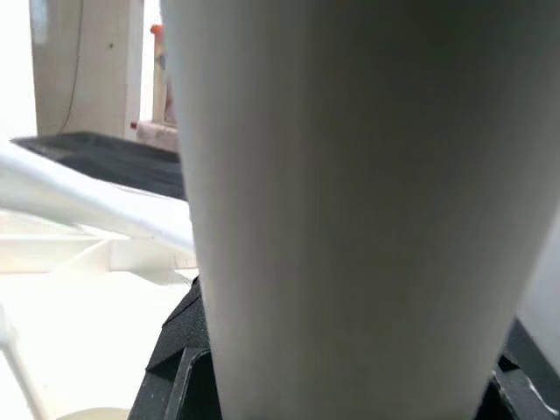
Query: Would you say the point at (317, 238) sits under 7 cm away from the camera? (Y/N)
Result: Y
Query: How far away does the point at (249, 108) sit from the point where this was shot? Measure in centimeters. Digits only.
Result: 4.3
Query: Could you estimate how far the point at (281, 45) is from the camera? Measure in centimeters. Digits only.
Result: 3.8
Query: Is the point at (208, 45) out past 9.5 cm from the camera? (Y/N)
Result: N
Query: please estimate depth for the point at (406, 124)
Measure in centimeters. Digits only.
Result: 3.9
